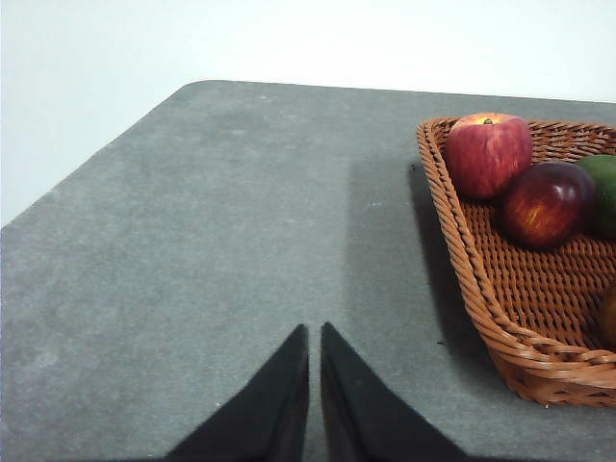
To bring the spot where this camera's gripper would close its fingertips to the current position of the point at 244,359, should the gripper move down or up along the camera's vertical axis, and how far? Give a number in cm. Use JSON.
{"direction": "down", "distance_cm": 4.4}

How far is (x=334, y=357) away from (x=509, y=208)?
26.7 cm

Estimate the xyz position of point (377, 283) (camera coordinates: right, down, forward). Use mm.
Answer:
(44, 37, 309)

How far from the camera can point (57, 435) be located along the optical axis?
8.26 inches

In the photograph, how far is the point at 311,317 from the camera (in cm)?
28.0

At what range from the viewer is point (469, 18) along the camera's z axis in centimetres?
63.6

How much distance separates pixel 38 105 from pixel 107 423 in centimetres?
70.4

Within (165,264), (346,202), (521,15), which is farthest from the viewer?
(521,15)

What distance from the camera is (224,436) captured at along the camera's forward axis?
0.072 metres

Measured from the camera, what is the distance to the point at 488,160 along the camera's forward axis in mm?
349

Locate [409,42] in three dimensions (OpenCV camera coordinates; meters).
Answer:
(0.142, -0.285, 0.663)

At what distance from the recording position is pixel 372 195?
1.354ft

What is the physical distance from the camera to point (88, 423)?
216 mm

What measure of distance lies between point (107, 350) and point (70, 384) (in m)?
0.025

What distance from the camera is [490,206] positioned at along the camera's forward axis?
1.239ft

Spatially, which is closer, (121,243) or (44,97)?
(121,243)

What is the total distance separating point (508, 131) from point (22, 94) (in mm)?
752

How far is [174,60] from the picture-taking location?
704 mm

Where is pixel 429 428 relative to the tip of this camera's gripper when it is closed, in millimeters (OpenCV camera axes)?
(18, 4, -49)

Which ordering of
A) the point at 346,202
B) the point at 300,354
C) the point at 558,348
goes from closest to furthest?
1. the point at 300,354
2. the point at 558,348
3. the point at 346,202

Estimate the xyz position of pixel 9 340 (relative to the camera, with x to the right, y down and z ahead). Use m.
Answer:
(-0.180, 0.064, 0.257)

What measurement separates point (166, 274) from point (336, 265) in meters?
0.122

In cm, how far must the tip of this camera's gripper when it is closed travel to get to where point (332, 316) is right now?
16.1

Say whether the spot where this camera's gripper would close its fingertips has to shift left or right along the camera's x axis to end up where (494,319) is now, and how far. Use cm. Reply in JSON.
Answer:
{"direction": "right", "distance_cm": 8.0}

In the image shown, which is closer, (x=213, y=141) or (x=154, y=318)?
(x=154, y=318)

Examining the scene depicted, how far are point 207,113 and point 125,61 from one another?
22.6 centimetres

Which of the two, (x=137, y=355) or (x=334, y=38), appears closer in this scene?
(x=137, y=355)
